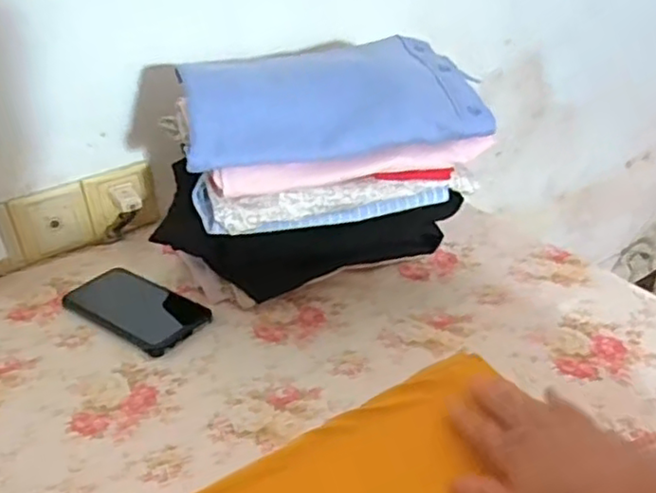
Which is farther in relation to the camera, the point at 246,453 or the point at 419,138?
the point at 419,138

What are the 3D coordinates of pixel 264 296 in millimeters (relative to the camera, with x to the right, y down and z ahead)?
(-65, 51, 670)

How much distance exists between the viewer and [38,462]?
1.746 ft

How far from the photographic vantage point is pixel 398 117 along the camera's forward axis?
624 millimetres

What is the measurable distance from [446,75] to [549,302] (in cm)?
26.0

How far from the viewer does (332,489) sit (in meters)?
0.47

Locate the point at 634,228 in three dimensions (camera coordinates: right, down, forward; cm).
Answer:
(86.2, -5.2, 184.7)

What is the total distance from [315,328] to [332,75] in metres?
0.25

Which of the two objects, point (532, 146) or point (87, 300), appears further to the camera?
point (532, 146)

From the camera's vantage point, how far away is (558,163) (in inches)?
57.91

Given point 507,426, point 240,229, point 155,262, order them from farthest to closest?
point 155,262 → point 240,229 → point 507,426

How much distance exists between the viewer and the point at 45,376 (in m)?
0.61

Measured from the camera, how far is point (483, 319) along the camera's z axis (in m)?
0.67

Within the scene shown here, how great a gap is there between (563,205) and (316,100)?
3.722 feet

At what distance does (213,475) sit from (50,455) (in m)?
0.14

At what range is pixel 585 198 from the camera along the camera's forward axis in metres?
1.64

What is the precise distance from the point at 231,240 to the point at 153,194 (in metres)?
0.27

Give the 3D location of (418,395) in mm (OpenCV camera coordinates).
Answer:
(76, 125, 549)

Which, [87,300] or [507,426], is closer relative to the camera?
[507,426]

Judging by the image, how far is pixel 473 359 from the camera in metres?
0.59

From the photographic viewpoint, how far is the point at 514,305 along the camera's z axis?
2.246 feet

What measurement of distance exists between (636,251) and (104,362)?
5.230 ft

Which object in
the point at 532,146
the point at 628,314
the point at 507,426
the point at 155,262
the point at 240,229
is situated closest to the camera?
the point at 507,426
